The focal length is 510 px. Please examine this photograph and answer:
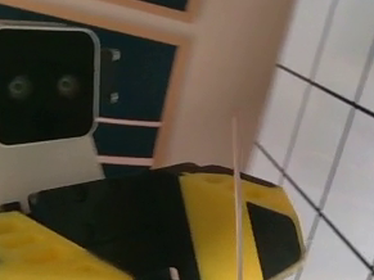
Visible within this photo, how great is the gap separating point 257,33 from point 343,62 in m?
0.218

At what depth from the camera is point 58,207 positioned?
0.190m

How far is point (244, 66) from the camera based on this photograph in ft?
2.184

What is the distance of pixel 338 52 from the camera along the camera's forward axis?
0.465 meters

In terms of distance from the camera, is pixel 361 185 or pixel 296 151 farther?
pixel 296 151

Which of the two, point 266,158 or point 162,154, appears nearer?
point 266,158

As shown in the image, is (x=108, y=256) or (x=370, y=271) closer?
(x=108, y=256)

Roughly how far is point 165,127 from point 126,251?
483mm

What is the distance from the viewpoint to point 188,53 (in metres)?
0.660

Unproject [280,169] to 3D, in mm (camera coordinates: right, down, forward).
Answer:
(103, 32, 548)

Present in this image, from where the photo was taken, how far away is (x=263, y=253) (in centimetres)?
16.7

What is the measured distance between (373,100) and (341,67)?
7.2 centimetres

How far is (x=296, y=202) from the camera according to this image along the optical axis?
19.53 inches

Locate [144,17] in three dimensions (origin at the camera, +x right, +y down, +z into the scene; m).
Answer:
(-0.051, -0.150, 0.643)

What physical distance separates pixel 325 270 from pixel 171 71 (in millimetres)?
346

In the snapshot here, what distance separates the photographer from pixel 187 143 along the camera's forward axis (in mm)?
693

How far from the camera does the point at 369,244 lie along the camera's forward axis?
0.361 meters
